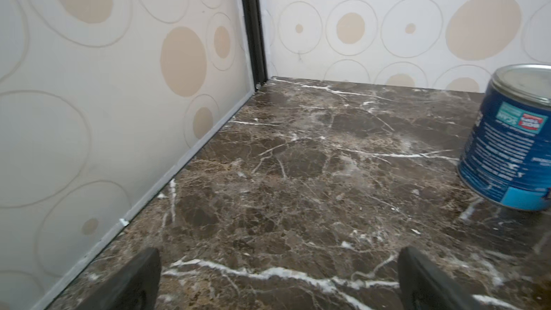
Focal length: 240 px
Operator: The blue-labelled tin can — depth?
Robot: 190 mm.
Operator: Relative to my fingertips, how far to the side is the blue-labelled tin can?
Robot: Right by 217 mm.
